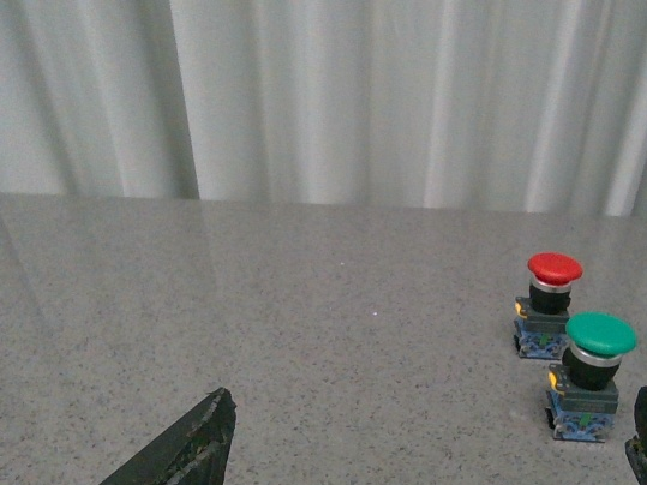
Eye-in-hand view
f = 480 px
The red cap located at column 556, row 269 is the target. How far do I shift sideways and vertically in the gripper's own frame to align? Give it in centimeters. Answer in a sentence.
Aligning the claw with the red cap located at column 556, row 269 in the end effector's frame takes 11.4 cm right and 8.4 cm down.
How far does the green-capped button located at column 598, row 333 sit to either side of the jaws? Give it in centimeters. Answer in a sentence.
I need to move sideways to line up with the green-capped button located at column 598, row 333, and the move is 11.1 cm right.
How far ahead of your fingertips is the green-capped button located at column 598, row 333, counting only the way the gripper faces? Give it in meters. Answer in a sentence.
Counting only the direction the gripper points, the green-capped button located at column 598, row 333 is ahead of the jaw tips by 0.142 m.
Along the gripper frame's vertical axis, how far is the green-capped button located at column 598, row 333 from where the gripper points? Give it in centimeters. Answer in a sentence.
The TCP, moving up or down in the gripper frame to center on the green-capped button located at column 598, row 333, needs to go 8.2 cm down.
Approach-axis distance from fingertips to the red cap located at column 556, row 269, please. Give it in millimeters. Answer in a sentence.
Counting only the direction the gripper points, the red cap located at column 556, row 269 is ahead of the jaw tips by 225 mm.
